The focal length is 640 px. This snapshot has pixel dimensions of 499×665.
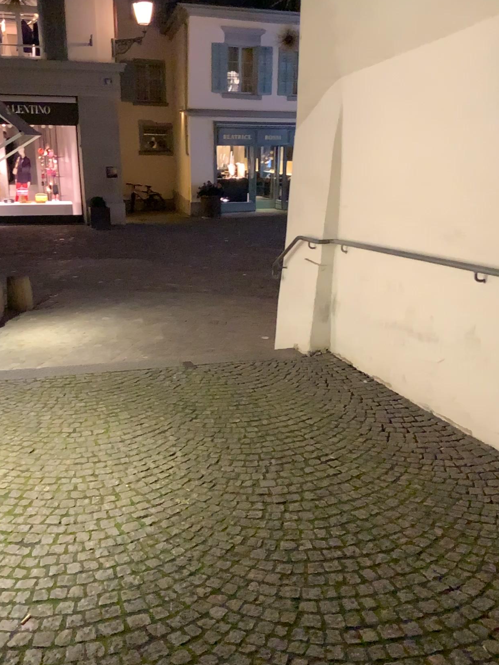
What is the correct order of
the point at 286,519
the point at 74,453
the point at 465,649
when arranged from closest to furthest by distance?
the point at 465,649
the point at 286,519
the point at 74,453

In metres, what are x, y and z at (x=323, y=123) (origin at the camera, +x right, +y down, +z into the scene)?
(0.54, -1.52, 4.68)

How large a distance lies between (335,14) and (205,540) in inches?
147

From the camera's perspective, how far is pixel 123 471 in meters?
2.91

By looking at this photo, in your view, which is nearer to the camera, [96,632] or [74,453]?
[96,632]

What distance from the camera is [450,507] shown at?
100 inches

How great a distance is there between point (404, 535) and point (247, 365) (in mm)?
2345

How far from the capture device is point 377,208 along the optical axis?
4.05m

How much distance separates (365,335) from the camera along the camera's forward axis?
14.1ft

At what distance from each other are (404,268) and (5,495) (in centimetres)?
247

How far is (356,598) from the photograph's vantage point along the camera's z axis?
1998 mm

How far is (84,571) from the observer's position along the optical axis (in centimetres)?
213

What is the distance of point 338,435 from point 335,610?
142cm

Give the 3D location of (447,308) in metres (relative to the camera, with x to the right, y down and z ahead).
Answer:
(1.05, -0.13, 3.39)

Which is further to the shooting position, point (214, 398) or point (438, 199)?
point (214, 398)

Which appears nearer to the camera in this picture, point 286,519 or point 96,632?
point 96,632

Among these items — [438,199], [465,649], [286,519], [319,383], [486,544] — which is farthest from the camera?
[319,383]

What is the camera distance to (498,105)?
2860 mm

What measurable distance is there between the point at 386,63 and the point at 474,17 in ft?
2.82

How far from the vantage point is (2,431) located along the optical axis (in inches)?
133

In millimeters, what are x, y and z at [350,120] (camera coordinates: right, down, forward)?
(687, -1442, 4377)

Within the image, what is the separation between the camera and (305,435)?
3324 mm

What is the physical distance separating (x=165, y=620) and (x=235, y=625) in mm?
209
